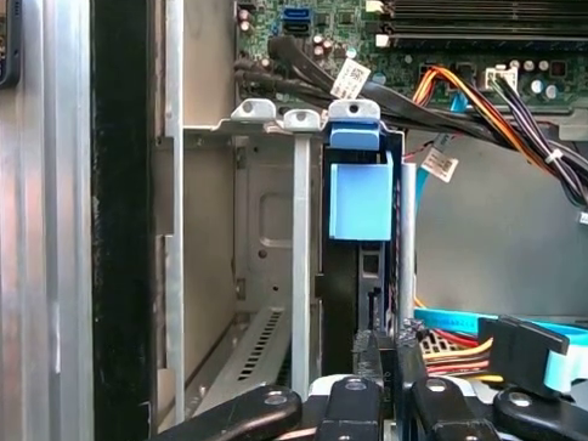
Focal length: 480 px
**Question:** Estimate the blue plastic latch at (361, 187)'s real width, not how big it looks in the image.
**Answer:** 2.1 centimeters

